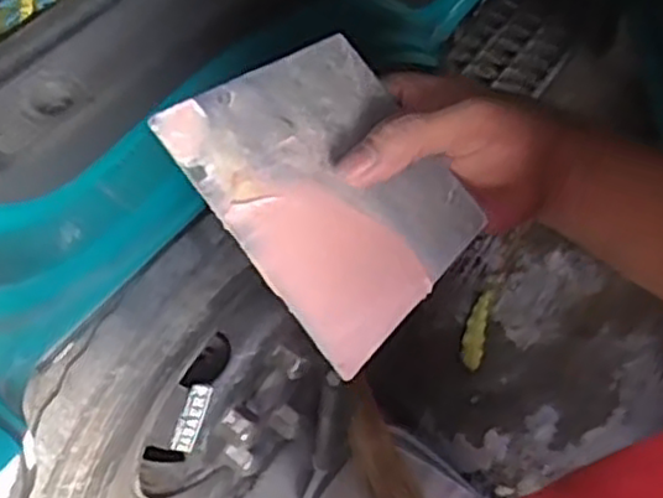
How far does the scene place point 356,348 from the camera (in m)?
0.36

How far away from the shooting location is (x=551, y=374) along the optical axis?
1.65m

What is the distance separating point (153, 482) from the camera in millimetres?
1193

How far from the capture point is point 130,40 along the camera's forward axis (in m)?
0.63

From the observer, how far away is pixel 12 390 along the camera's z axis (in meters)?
0.58

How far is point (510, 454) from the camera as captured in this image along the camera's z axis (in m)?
1.52

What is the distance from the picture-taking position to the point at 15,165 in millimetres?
577

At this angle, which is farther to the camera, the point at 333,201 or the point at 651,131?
the point at 651,131

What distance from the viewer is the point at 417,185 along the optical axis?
386 millimetres

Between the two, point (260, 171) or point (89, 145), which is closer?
point (260, 171)

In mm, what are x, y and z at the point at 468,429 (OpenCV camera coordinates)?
(268, 353, 1606)

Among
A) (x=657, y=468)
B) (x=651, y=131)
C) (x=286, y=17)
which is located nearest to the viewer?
(x=657, y=468)

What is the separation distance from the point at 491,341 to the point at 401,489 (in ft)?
1.36

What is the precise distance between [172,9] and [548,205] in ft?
1.26

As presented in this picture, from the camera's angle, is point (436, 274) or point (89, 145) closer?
point (436, 274)

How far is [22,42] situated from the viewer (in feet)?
2.17

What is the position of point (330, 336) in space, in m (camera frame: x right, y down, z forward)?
(0.000, 0.038, 0.363)

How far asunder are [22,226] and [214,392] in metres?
0.49

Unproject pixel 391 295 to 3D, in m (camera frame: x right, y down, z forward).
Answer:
(0.027, 0.021, 0.371)

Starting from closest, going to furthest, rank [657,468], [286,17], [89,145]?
1. [657,468]
2. [89,145]
3. [286,17]

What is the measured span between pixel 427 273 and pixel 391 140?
0.06 m

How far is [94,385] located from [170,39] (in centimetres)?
36.8

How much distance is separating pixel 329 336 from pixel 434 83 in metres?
0.12
